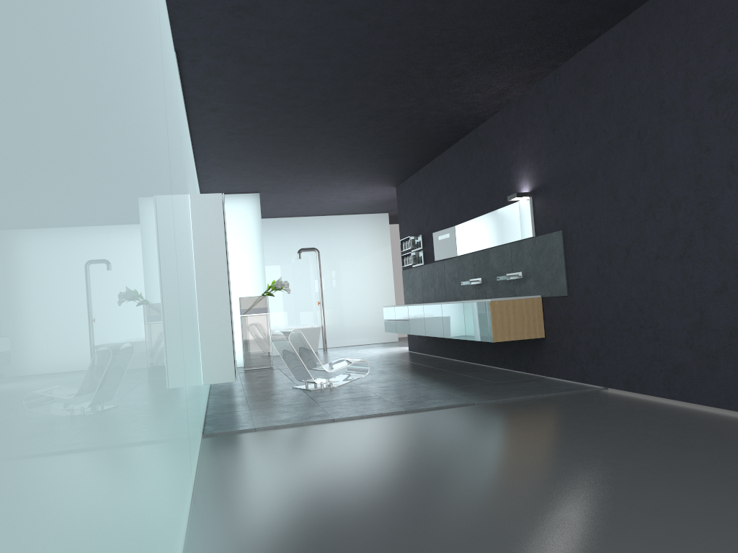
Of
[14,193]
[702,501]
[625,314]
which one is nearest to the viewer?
[14,193]

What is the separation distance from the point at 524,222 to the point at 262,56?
408cm

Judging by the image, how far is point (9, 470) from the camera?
0.78 metres

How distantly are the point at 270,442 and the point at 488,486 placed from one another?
2.42 meters

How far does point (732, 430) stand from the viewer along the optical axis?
4803 millimetres

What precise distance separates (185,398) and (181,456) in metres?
0.75

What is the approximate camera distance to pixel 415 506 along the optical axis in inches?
141

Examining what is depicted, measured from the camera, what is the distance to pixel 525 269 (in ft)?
28.7

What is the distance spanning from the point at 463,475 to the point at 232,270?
1045cm

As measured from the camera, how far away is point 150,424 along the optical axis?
7.27ft

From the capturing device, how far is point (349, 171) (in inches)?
493

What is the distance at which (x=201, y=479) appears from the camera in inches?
180

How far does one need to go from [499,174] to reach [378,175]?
165 inches

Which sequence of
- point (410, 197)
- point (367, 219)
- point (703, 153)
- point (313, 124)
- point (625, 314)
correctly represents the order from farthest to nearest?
point (367, 219)
point (410, 197)
point (313, 124)
point (625, 314)
point (703, 153)

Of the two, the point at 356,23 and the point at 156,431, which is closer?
the point at 156,431

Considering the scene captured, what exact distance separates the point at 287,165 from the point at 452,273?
11.8 ft

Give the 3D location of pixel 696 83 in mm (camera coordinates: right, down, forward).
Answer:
(2822, -1787, 5504)

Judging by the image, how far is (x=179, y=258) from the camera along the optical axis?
15.0 ft

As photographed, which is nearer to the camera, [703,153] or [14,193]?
[14,193]

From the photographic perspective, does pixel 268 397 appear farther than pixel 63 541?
Yes

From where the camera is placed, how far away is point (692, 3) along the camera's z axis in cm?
548

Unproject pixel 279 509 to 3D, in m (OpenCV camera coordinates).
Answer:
(-0.52, 1.28, 3.73)

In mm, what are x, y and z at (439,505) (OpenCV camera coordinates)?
(398, 1204, 3581)
